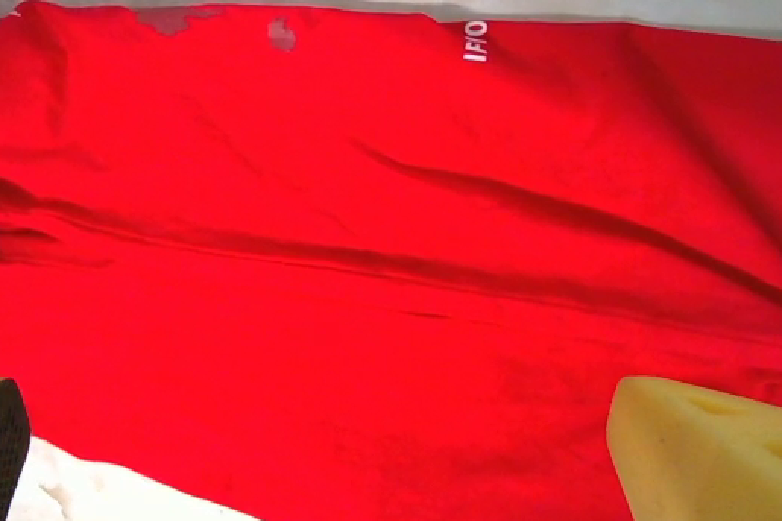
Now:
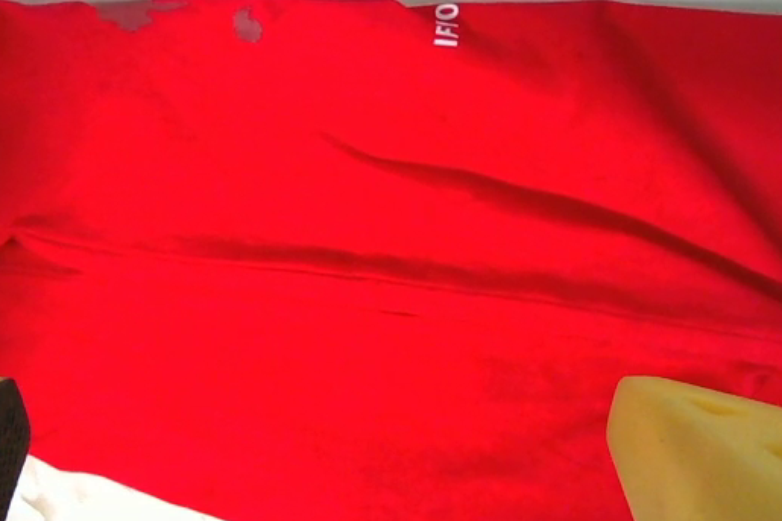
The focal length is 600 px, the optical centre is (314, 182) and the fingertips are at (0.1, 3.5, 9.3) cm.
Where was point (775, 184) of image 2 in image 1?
out of view
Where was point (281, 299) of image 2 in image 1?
[303, 295]
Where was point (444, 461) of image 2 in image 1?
[459, 458]
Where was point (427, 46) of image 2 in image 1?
[456, 60]
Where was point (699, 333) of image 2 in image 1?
[715, 339]
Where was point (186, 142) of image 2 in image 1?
[216, 141]
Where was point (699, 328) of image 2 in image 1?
[713, 335]
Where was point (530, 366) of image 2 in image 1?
[546, 368]
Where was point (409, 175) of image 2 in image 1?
[435, 182]
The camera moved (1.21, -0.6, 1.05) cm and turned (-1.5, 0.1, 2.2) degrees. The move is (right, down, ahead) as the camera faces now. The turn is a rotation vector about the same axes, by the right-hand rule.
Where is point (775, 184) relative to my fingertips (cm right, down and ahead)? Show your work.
Same point in image 1: out of view, so can't triangulate
Estimated depth ≈ 19.4 cm
Right of the camera ≈ 15.1 cm
Down from the camera ≈ 0.1 cm
From the fingertips = (right, down, depth) - fingertips = (15.1, 0.1, 19.4) - (0.1, 3.5, 9.3) = (15.0, -3.4, 10.1) cm
Is that point where the fingertips would close? no
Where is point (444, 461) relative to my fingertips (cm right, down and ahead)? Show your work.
Same point in image 1: (459, 458)
Lens distortion: small
Without the rotation = (459, 458) rotated by (1.5, -0.1, -2.2) degrees = (466, 433)
Parallax in y = 433 - 461 = -28 px
Pixels from centre = 433 - 182 = 251 px
Depth = (focal length × move down - pixels from centre × move ahead) / parallax = (600 × (-0.6) - 251 × 1.05) / (-28) = (-360 - 263.55) / (-28) = -623.55 / (-28) = 22.3 cm
Right of the camera = (x - centre x) × depth / focal length = (444 - 314) × 22.3 / 600 = 4.8 cm
Down from the camera = (y - centre y) × depth / focal length = (461 - 182) × 22.3 / 600 = 10.4 cm
From the fingertips = (right, down, depth) - fingertips = (4.8, 10.4, 22.3) - (0.1, 3.5, 9.3) = (4.7, 6.9, 13.0) cm
Is that point where the fingertips would close? no
